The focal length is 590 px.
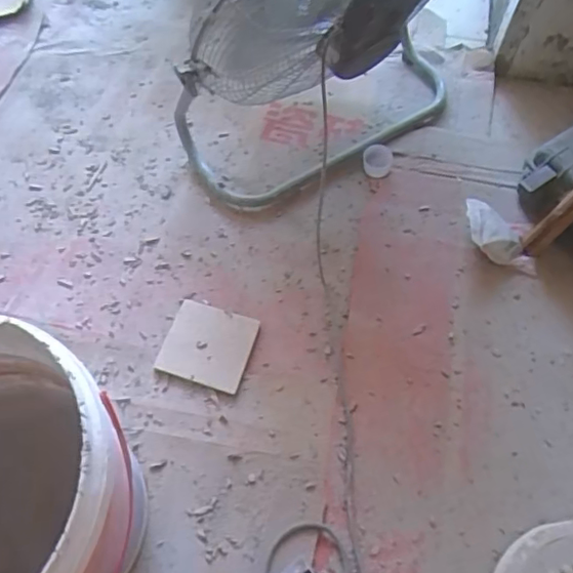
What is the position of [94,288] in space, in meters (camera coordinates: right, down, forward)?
(-0.310, 0.002, 0.965)

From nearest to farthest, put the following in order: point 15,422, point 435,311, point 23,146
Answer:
point 15,422 < point 435,311 < point 23,146

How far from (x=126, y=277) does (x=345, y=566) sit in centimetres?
53.9

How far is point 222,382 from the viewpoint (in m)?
0.895

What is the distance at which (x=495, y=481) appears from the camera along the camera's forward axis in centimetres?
84.6

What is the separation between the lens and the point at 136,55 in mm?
1221

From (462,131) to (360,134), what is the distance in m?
0.206

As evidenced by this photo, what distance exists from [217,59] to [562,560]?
812 mm

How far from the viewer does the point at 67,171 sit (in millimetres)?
1053

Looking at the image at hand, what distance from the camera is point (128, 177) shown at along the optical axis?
1057 millimetres

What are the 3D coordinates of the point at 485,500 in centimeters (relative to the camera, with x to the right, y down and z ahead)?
(27.2, 29.1, 83.3)

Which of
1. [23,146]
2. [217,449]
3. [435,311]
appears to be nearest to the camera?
[217,449]

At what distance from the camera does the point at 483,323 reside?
94.9cm

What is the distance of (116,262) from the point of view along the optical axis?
38.69 inches

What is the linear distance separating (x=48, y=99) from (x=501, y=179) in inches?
34.42

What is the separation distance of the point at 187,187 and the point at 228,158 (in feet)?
0.328

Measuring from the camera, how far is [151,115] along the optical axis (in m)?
1.142

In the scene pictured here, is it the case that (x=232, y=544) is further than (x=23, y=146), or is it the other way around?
(x=23, y=146)

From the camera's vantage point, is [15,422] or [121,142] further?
[121,142]

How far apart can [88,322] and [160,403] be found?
17.5cm

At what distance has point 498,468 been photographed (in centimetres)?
85.4

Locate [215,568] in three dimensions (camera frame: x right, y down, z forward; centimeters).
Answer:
(-9.2, 36.4, 80.1)

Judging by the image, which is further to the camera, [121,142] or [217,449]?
[121,142]
